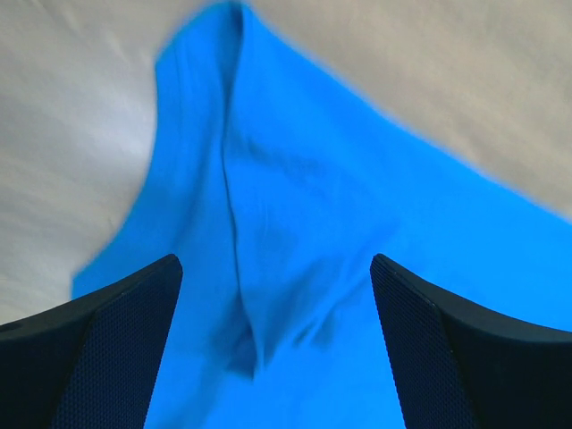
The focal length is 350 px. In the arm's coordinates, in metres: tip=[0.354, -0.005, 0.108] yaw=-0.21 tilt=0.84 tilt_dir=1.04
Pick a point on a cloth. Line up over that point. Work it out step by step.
Cloth: at (281, 182)
Spot straight below the gripper: (232, 229)
Offset right in the image ≈ 0.035 m
Offset up in the image ≈ 0.032 m
Image right, in the arm's axes = (cos(yaw), sin(yaw)) = (cos(-0.21), sin(-0.21)) = (0.978, -0.208)
Image up, in the arm's axes = (-sin(yaw), cos(yaw)) = (0.208, 0.978)
Move = offset right × image right + offset up × image up = 0.035 × (0.978, -0.208) + 0.032 × (0.208, 0.978) = (0.041, 0.024) m
Target = tip + move = (0.354, -0.005) + (0.041, 0.024) = (0.395, 0.019) m
Length of the move = √(0.041² + 0.024²) = 0.048 m
Lined up to begin with (within 0.02 m)? 0.048 ≥ 0.02, so no
